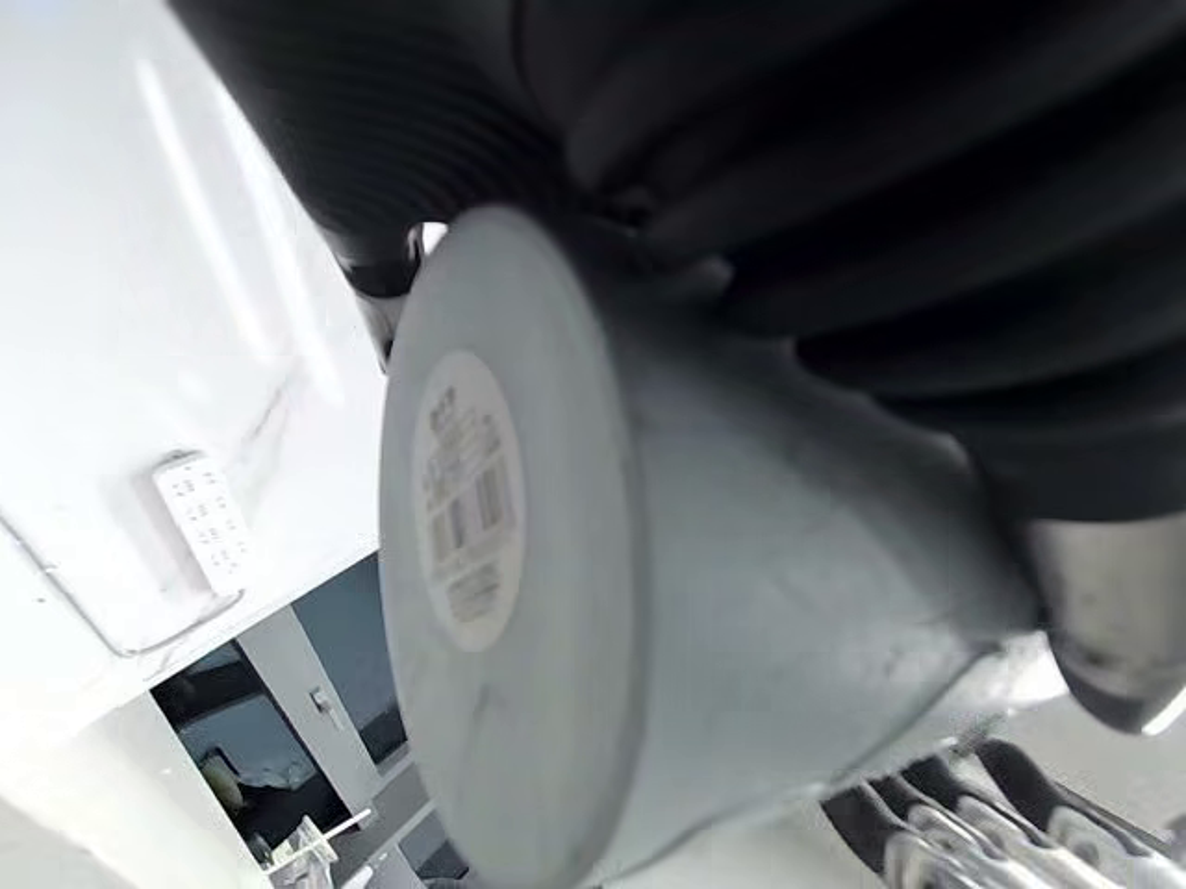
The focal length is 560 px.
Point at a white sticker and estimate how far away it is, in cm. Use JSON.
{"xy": [467, 467], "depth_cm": 7.8}
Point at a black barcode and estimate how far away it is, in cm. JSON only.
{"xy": [475, 510], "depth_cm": 7.7}
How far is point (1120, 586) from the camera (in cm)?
6.2
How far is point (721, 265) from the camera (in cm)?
6.1
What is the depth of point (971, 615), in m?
0.069
